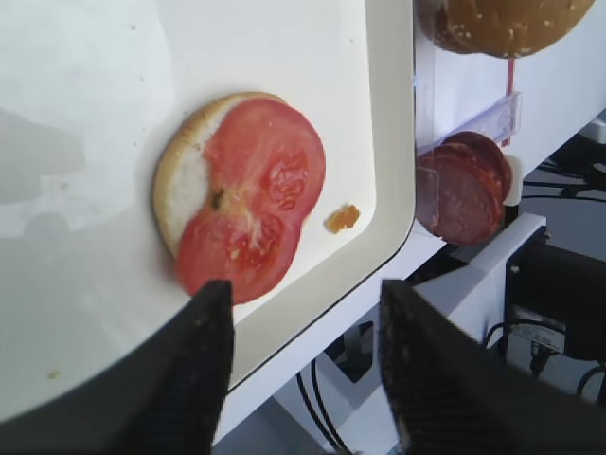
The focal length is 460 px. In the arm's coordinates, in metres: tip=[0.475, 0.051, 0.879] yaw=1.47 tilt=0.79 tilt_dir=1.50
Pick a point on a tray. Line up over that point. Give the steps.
Tray: at (101, 78)
Spot straight below the gripper: (130, 217)
Gap right in the image ≈ -0.003 m
Gap up in the image ≈ 0.054 m
Image right, in the arm's axes = (cos(yaw), sin(yaw)) = (cos(1.47), sin(1.47)) = (0.101, 0.995)
Image up, in the arm's axes = (-sin(yaw), cos(yaw)) = (-0.995, 0.101)
Move = gap right · image right + gap up · image up = -0.003 · (0.101, 0.995) + 0.054 · (-0.995, 0.101) = (-0.054, 0.002) m
Goal = tip + move = (0.475, 0.051) + (-0.054, 0.002) = (0.421, 0.053) m
Length of the move = √((-0.054)² + 0.002²) = 0.054 m
Lined up before moving (within 0.02 m)? 0.054 ≥ 0.02, so no
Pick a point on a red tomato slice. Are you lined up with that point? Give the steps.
Red tomato slice: at (263, 154)
Spot straight below the gripper: (130, 217)
Gap right in the image ≈ 0.050 m
Gap up in the image ≈ 0.022 m
Image right, in the arm's axes = (cos(yaw), sin(yaw)) = (cos(1.47), sin(1.47)) = (0.101, 0.995)
Image up, in the arm's axes = (-sin(yaw), cos(yaw)) = (-0.995, 0.101)
Move = gap right · image right + gap up · image up = 0.050 · (0.101, 0.995) + 0.022 · (-0.995, 0.101) = (-0.017, 0.052) m
Goal = tip + move = (0.475, 0.051) + (-0.017, 0.052) = (0.458, 0.103) m
Length of the move = √((-0.017)² + 0.052²) = 0.055 m
Lined up (within 0.02 m)? 0.055 ≥ 0.02, so no
